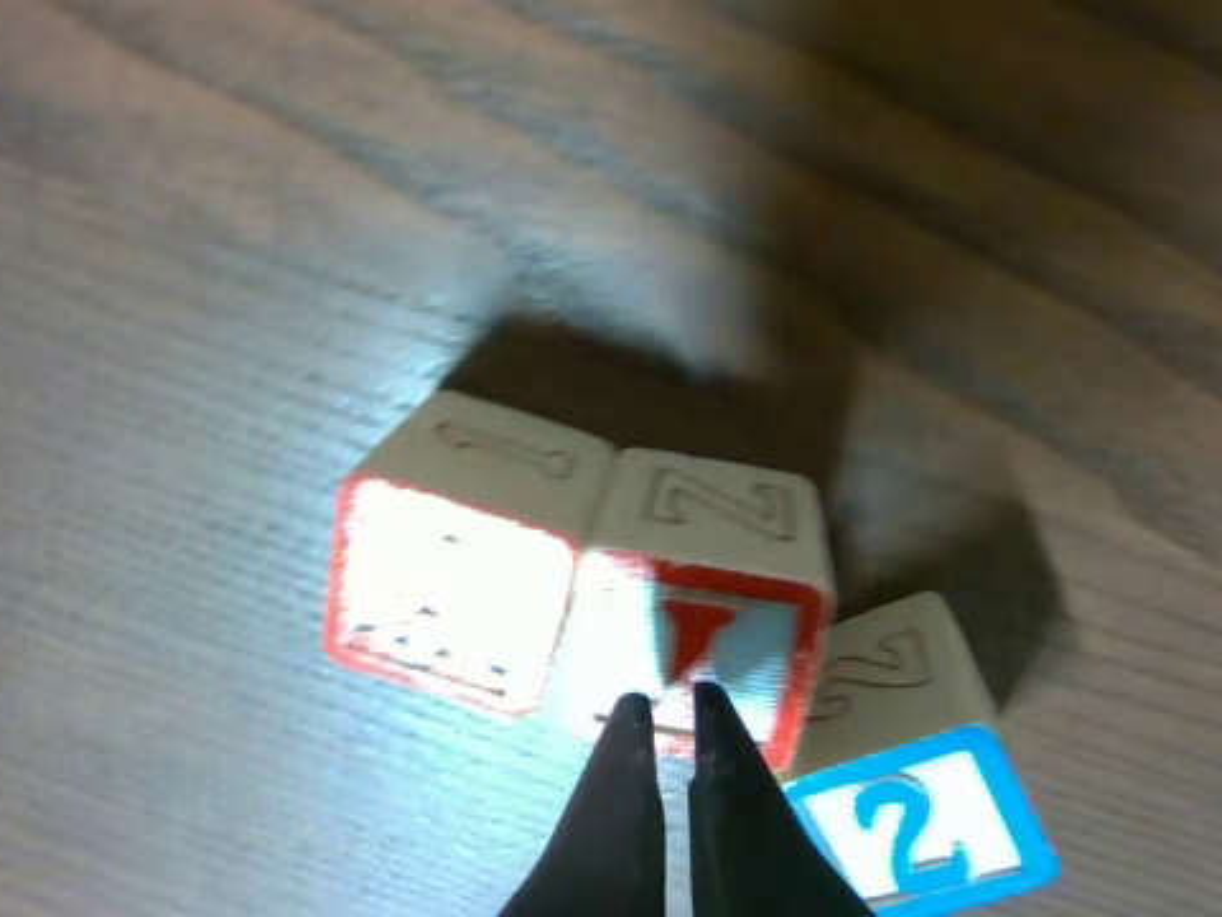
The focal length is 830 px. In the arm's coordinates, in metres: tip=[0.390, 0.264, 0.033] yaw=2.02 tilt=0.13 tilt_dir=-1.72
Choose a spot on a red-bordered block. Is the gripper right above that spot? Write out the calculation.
Red-bordered block: at (706, 599)
Where the gripper would land: (675, 585)
Offset right in the picture ~ 0.006 m
Offset up in the picture ~ 0.015 m
Picture right, in the arm's axes = (cos(yaw), sin(yaw)) = (cos(2.02), sin(2.02)) = (-0.434, 0.901)
Picture up, in the arm's axes = (-sin(yaw), cos(yaw)) = (-0.901, -0.434)
Move = offset right * picture right + offset up * picture up = 0.006 * (-0.434, 0.901) + 0.015 * (-0.901, -0.434) = (-0.016, -0.001) m
Target = tip + move = (0.390, 0.264) + (-0.016, -0.001) = (0.374, 0.263) m
Length of the move = sqrt((-0.016)**2 + (-0.001)**2) = 0.016 m
Lined up (within 0.02 m)? 0.016 < 0.02, so yes
